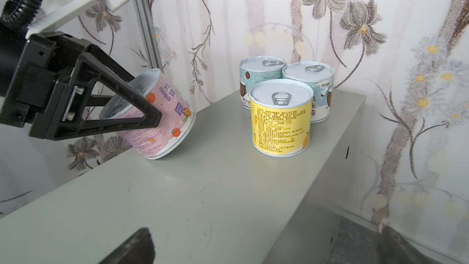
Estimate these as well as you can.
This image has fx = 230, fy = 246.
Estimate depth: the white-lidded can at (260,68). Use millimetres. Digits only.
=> 343
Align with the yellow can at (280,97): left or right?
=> right
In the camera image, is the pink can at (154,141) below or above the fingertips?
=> above
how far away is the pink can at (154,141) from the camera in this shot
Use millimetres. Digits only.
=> 236
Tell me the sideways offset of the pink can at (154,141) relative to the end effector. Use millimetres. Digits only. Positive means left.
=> +112
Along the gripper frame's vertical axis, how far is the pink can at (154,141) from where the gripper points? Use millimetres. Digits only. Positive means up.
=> -44
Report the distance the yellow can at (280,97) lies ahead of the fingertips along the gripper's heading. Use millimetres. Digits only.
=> 174
